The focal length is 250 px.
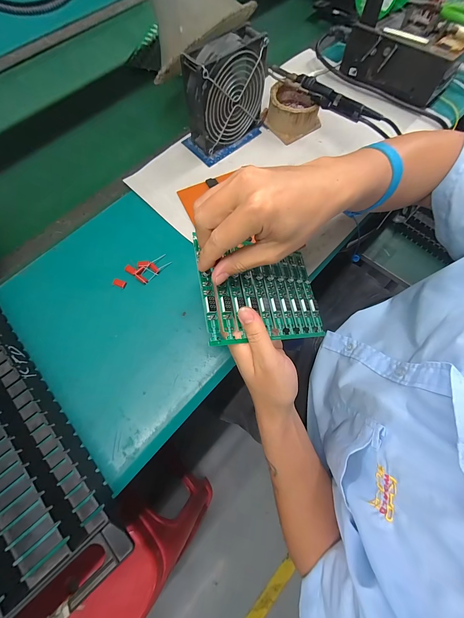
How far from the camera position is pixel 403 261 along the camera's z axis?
658 millimetres

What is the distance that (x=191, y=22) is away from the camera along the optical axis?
0.331 metres

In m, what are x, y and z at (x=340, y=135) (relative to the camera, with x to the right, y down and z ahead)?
(0.190, -0.303, 0.440)

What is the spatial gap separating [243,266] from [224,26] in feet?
1.096

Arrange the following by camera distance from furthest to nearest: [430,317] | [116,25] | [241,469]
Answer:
[241,469]
[116,25]
[430,317]

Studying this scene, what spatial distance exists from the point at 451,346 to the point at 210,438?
2.684 ft

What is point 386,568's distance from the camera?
0.606 ft

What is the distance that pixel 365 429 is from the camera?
27.2 centimetres

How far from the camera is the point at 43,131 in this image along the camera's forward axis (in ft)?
1.621

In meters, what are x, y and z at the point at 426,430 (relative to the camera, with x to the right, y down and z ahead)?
(0.163, 0.101, 0.210)

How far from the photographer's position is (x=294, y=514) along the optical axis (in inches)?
10.97

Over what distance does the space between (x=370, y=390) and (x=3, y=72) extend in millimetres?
863

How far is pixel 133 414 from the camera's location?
290mm

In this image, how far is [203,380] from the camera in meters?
0.303

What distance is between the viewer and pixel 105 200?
1.266 feet

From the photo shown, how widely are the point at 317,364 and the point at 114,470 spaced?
321 mm

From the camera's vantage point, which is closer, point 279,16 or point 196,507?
point 279,16

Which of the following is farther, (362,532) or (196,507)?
(196,507)

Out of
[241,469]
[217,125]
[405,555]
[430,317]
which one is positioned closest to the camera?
[405,555]

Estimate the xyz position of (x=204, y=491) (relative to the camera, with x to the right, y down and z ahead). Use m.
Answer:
(-0.093, 0.613, 0.845)

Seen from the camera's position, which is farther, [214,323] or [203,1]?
[203,1]

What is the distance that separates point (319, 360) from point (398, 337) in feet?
0.395

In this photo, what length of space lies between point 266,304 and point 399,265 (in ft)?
1.838
